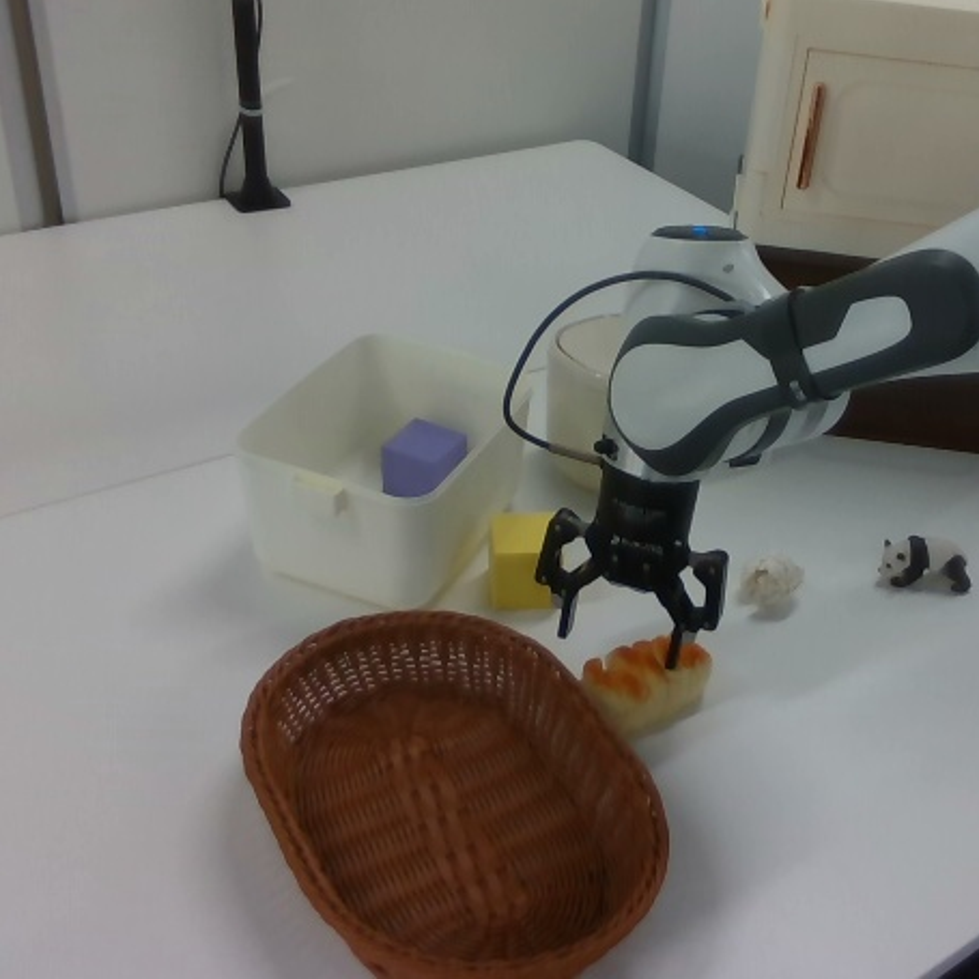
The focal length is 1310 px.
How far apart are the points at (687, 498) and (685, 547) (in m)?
0.047
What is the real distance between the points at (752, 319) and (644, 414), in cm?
9.2
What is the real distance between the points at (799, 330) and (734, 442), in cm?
10.1
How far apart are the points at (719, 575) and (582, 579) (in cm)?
10.9
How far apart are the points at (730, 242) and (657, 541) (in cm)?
23.0
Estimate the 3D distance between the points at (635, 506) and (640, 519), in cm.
1.1
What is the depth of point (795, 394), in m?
0.745
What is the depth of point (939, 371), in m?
0.713
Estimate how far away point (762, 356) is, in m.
0.751
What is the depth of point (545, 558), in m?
1.029
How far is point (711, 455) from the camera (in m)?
0.807
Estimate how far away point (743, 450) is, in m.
0.834
